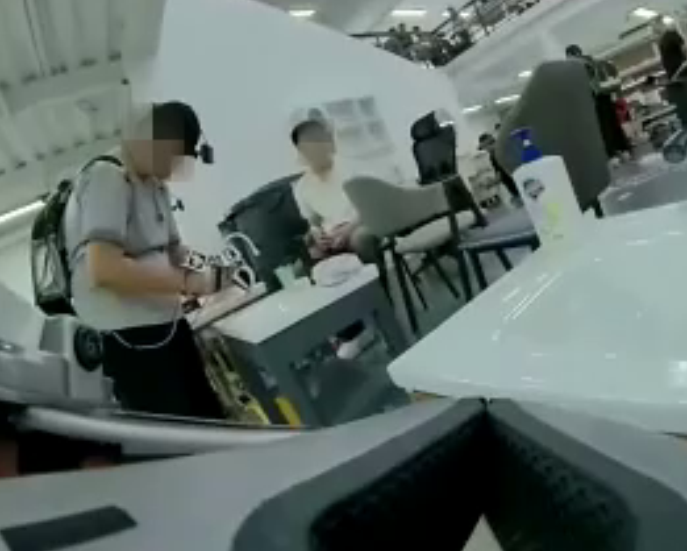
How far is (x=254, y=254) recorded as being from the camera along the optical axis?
8.532 ft

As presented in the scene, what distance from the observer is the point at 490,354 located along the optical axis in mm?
376

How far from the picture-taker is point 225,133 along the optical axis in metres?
3.391

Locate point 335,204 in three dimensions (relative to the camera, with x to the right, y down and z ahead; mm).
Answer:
(-54, -411, 2365)

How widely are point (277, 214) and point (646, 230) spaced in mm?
2423

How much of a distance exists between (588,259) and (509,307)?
0.432 ft

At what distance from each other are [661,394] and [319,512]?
0.228m

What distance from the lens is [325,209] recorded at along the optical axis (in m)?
2.386

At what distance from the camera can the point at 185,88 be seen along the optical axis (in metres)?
3.234

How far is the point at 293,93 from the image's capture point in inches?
150.90

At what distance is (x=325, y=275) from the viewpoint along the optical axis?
49.60 inches

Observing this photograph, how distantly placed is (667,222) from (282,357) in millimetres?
937

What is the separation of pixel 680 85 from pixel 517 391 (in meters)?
0.386

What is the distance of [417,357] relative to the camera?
45.3 centimetres

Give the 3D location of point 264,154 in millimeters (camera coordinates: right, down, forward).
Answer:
(-729, -1043, 3567)

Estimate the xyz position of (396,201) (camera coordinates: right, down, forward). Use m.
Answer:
(0.198, -0.287, 1.548)

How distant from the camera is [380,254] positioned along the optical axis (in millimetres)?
2076
